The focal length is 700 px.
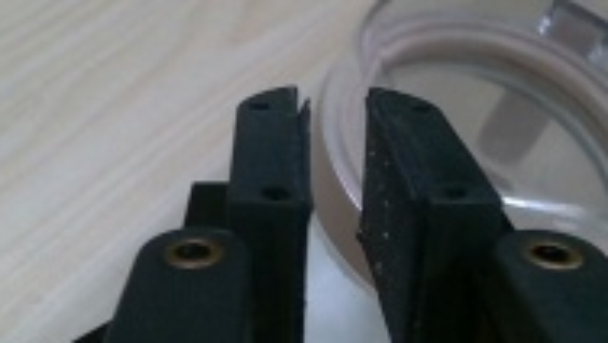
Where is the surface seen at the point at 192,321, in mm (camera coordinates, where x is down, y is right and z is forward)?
(13, -10, 63)

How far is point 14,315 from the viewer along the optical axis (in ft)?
0.673

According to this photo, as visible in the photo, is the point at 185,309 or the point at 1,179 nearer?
the point at 185,309

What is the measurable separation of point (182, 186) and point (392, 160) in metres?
0.160

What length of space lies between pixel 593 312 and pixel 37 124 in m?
0.220

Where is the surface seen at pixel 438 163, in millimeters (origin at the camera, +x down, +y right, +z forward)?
(-1, 17, 89)

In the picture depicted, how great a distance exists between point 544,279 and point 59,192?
192 mm

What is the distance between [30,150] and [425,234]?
19.2 centimetres

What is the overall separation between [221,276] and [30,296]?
161 mm

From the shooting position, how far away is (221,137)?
257mm

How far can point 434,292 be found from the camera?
8.1 centimetres

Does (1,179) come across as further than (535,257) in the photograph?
Yes

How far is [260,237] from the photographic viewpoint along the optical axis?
0.262 feet

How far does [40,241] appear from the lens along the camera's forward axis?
0.722 ft

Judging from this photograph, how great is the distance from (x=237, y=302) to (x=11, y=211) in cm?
18.2

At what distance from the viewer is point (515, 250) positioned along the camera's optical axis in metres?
0.076

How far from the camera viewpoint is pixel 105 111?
0.255m

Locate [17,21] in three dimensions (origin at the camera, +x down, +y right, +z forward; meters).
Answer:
(-0.060, -0.114, 0.273)

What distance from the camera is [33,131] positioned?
244mm

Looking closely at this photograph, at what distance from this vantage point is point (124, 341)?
0.061 metres
